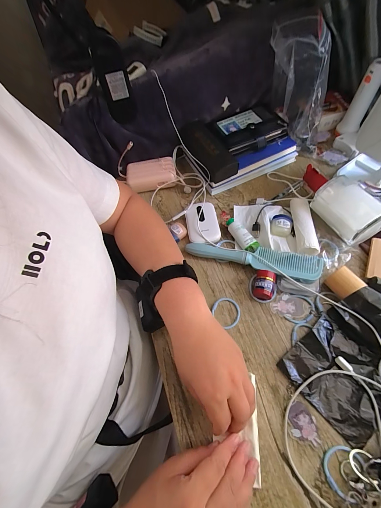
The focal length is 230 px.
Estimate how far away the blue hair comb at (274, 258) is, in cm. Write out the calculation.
Endpoints: (185, 248), (322, 271)
Physical span ≈ 23.4 cm
Span in pixels = √((322 - 185)² + (271 - 248)²) = 139 px
Depth = focal length · physical span / span in pixels = 230 · 23.4 / 139 = 38.7 cm
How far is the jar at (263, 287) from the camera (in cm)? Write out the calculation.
Endpoints: (263, 270), (263, 301)
Physical span ≈ 4.9 cm
Span in pixels = 301 - 270 = 31 px
Depth = focal length · physical span / span in pixels = 230 · 4.9 / 31 = 36.4 cm
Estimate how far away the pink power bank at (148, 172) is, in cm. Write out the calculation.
Endpoints: (126, 180), (175, 170)
Physical span ≈ 11.1 cm
Span in pixels = √((175 - 126)² + (180 - 170)²) = 50 px
Depth = focal length · physical span / span in pixels = 230 · 11.1 / 50 = 51.1 cm
